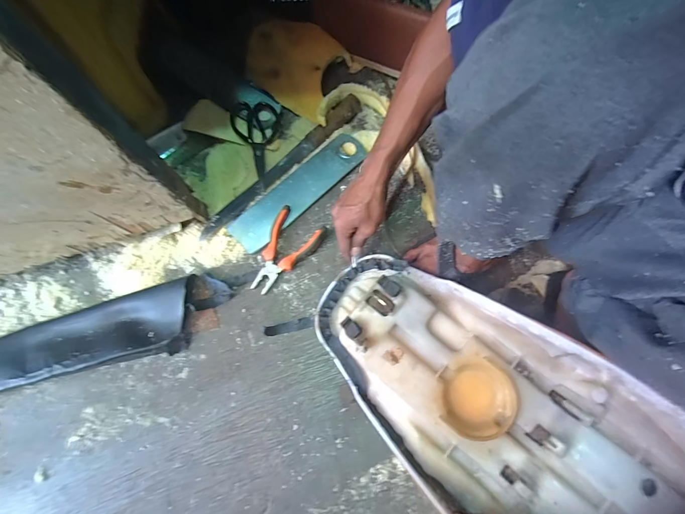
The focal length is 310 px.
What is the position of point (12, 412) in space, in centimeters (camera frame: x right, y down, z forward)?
(-49.9, 23.5, 46.9)

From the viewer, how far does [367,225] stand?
454mm

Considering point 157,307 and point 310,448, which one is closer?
point 310,448

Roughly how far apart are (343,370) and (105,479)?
0.37m

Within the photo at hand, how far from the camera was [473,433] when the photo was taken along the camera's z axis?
0.41m

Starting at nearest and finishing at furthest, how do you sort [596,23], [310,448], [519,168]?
[596,23], [519,168], [310,448]

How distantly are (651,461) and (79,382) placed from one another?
0.78 m

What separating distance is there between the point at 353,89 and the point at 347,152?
0.471 ft

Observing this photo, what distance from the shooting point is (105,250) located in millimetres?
555

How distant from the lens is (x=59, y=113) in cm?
29.5

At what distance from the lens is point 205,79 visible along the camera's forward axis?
638 mm

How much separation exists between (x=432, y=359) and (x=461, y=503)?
17.0cm

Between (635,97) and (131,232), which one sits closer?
(635,97)

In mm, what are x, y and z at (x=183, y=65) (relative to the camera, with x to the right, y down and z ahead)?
(-320, -387, 625)

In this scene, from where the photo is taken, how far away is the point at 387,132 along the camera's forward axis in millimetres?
406

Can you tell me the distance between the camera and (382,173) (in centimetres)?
42.6

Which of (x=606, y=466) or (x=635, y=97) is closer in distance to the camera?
(x=635, y=97)

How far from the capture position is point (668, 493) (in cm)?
35.0

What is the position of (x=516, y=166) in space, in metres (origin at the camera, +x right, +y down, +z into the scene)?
(0.097, -0.051, 0.174)

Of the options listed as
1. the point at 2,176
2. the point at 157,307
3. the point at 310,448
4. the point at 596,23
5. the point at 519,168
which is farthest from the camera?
the point at 157,307

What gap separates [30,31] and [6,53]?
12.35 inches

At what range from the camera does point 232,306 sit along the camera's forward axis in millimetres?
525

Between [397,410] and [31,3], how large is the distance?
755 millimetres
